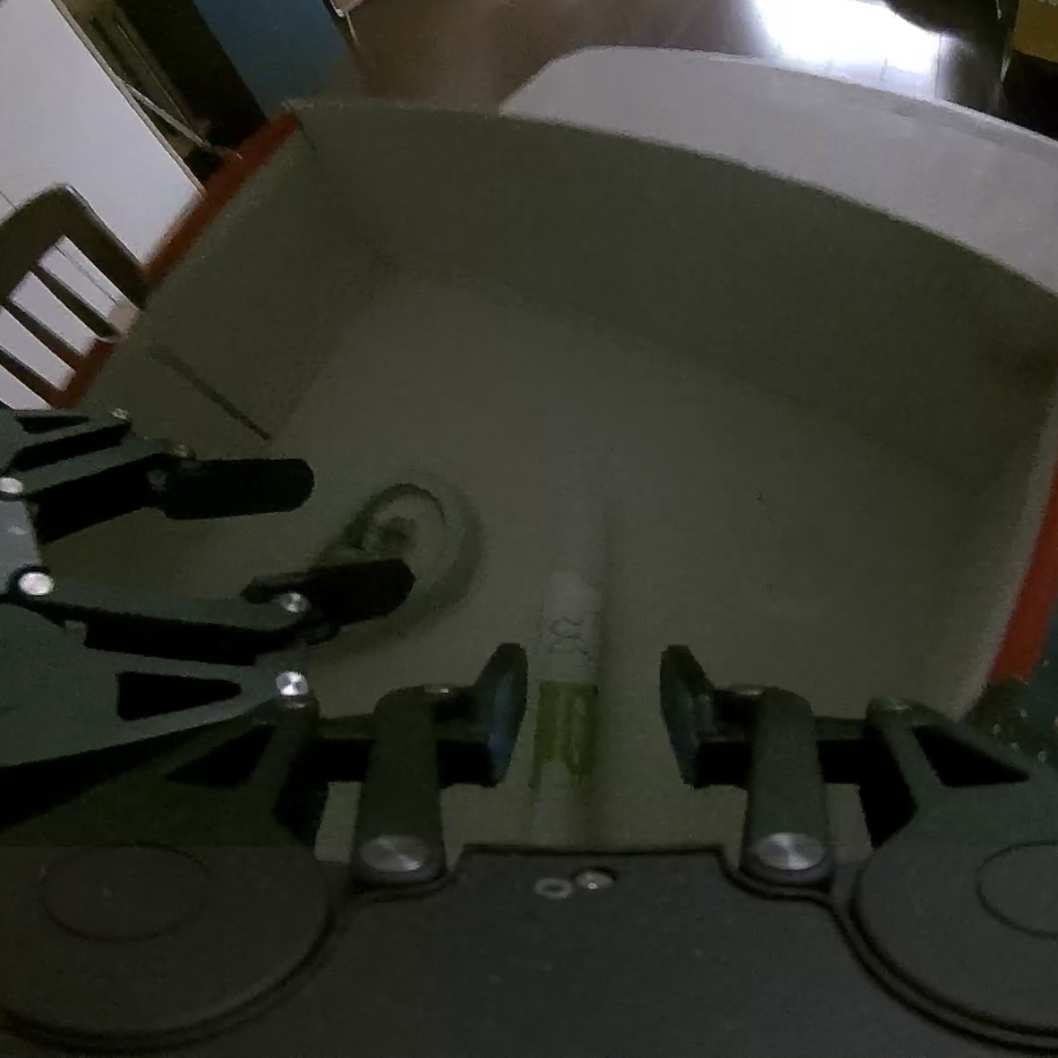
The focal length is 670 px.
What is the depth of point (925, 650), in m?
0.197
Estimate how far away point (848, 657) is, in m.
0.203
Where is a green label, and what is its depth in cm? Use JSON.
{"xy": [567, 704], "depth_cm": 20.3}
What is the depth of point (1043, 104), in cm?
122.0
